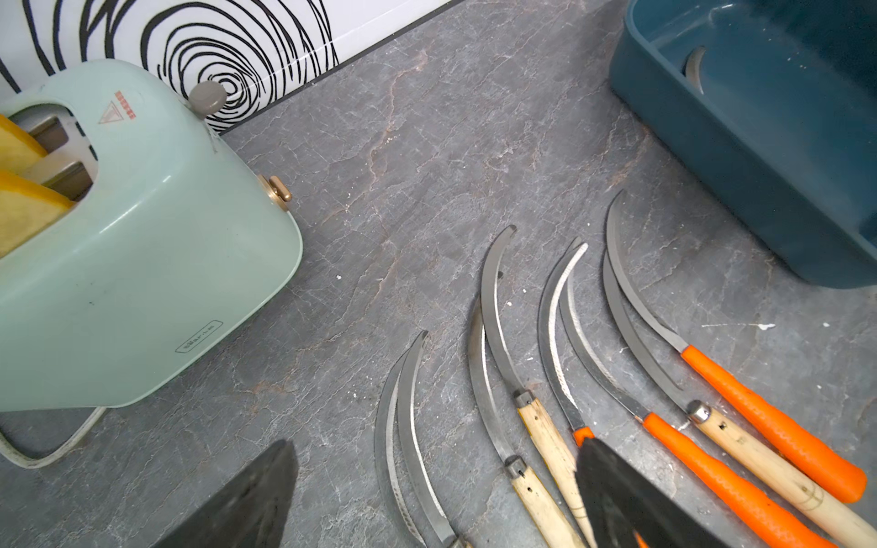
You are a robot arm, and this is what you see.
Along the gripper's pointing direction, the small sickles lie ahead of the fingertips by 7.6 inches.
The fingertips would come level with the toaster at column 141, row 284 after a forward move of 4.3 inches.
Relative to the end effector, the toaster falls on the left.
To reach the small sickles, the hand has to go right.
